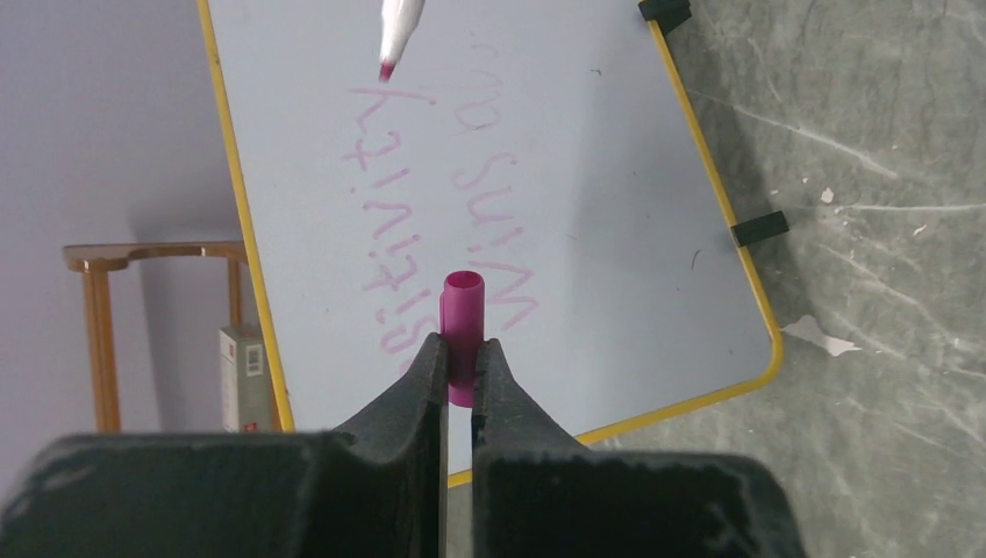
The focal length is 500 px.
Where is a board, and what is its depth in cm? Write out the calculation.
Location: (515, 167)
Edges: (242, 221), (734, 221)
Span in pixels = 734 - 242 = 492 px
Physical span ≈ 28.7 cm
Depth = focal length * physical span / span in pixels = 500 * 28.7 / 492 = 29.2 cm
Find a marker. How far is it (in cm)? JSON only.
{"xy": [395, 43], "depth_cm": 10.5}
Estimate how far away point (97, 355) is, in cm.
44.9
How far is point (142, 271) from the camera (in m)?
0.550
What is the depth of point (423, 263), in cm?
28.2
